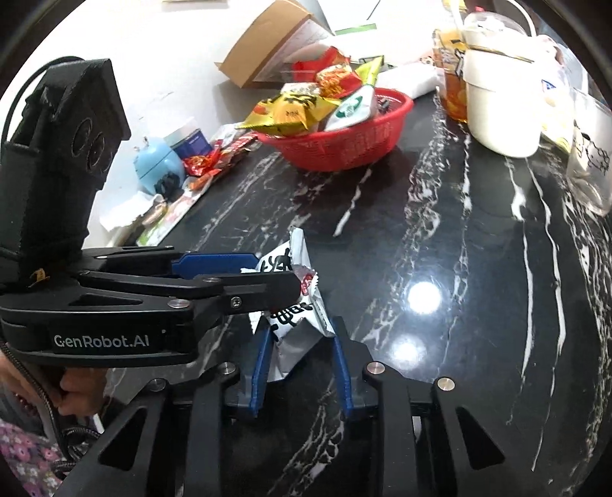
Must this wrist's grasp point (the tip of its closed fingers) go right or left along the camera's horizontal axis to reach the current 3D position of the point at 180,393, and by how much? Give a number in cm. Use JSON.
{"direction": "left", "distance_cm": 4.3}

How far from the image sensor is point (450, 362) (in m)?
0.097

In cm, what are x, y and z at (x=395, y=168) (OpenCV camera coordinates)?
(9.4, -9.2, 20.9)

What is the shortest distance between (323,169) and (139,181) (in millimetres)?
382

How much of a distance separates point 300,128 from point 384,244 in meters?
0.111

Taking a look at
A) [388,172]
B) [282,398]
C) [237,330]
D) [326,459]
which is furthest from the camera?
[388,172]

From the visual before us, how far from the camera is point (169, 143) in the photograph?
1.228 feet

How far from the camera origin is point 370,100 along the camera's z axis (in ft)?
0.492

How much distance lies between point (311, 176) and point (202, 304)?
20.9cm

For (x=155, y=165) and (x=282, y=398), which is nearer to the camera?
(x=282, y=398)

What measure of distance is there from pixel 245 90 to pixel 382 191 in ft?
1.895

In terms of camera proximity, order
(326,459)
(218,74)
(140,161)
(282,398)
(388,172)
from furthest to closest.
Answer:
1. (218,74)
2. (140,161)
3. (388,172)
4. (282,398)
5. (326,459)

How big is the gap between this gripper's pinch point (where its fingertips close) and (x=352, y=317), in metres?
0.030

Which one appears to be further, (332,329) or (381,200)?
(381,200)

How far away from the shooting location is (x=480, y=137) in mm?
177

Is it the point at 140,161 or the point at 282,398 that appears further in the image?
the point at 140,161

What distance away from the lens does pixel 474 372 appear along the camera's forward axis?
88mm

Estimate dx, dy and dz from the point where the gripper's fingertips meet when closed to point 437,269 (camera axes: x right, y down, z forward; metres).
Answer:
(0.085, -0.031, 0.003)

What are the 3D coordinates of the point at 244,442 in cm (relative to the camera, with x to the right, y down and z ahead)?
(-3.3, 10.6, 10.5)

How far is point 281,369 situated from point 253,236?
13.0cm

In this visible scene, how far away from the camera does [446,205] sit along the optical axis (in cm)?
16.0

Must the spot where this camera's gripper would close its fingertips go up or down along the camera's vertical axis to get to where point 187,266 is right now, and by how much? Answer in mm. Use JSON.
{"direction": "up", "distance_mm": 33}

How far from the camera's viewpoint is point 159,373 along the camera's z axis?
0.507 ft

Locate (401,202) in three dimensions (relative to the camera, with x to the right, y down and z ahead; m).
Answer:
(0.083, -0.049, 0.179)

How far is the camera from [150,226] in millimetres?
333

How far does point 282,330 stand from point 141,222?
0.347 metres

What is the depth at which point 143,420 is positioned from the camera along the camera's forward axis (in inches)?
1.94
